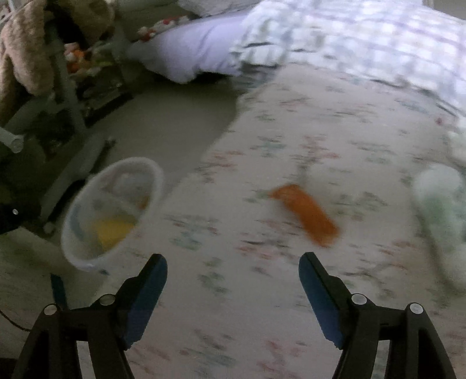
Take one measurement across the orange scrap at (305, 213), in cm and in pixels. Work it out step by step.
True span: about 2.1 cm
Opposite edges: (298, 220), (317, 202)
Span in pixels = sqrt((317 - 298)^2 + (220 - 202)^2) = 26 px
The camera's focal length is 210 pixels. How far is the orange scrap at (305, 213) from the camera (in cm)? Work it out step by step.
Distance = focal length * true span / span in pixels = 210 * 2.1 / 26 = 17.0 cm
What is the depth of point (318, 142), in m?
0.216
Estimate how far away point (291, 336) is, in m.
0.115
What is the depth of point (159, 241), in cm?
18.0
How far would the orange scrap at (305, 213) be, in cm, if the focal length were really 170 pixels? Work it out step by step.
Distance = focal length * true span / span in pixels = 170 * 2.1 / 26 = 13.7 cm
